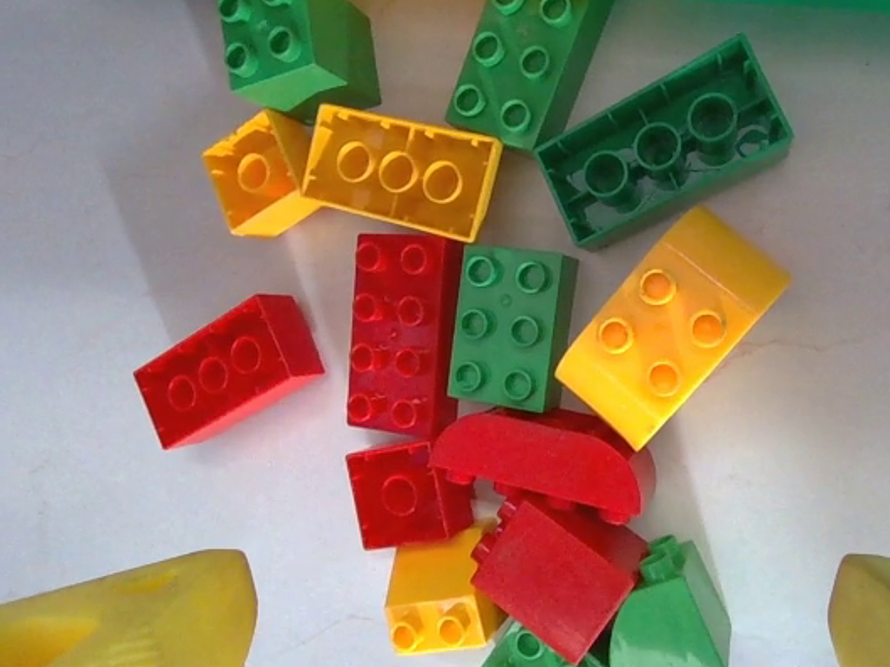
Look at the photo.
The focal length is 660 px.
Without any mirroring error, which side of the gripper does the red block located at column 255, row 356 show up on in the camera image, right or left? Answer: Left.
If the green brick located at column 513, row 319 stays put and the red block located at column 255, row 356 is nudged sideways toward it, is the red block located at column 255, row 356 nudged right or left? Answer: Right.
